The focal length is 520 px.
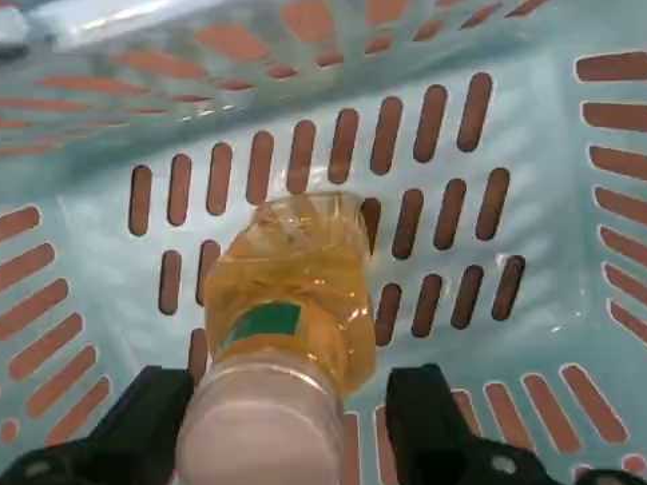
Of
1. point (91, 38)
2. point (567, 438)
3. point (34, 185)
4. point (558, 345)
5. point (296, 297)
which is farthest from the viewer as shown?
point (558, 345)

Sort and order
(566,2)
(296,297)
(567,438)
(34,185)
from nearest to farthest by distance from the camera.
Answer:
(296,297)
(566,2)
(567,438)
(34,185)

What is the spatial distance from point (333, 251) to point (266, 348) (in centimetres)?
6.4

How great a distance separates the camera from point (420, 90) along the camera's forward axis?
24.5 centimetres

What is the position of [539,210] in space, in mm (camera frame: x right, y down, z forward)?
(108, -16, 258)

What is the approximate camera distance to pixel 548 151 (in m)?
0.248

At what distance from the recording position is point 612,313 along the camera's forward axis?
0.249m

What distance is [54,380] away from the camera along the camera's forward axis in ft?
0.800

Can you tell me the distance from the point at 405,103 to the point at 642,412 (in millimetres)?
170

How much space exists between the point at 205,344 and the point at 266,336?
168mm

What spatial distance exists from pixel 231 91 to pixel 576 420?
0.678 feet

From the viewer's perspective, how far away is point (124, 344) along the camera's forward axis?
29.2cm

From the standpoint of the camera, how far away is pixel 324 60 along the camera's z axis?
187 mm

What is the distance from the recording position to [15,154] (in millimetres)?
218

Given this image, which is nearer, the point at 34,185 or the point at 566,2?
the point at 566,2

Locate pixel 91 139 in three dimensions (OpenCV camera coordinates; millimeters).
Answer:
(-111, -49, 245)

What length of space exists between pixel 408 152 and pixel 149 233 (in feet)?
0.462

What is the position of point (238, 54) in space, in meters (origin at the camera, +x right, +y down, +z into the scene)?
(-0.023, -0.051, 0.136)

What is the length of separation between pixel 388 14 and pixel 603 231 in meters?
0.160

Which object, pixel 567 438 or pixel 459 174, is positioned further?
pixel 459 174

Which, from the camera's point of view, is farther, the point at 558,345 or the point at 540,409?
the point at 558,345

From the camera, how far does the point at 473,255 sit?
26.9 cm

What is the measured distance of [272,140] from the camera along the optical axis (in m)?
0.256
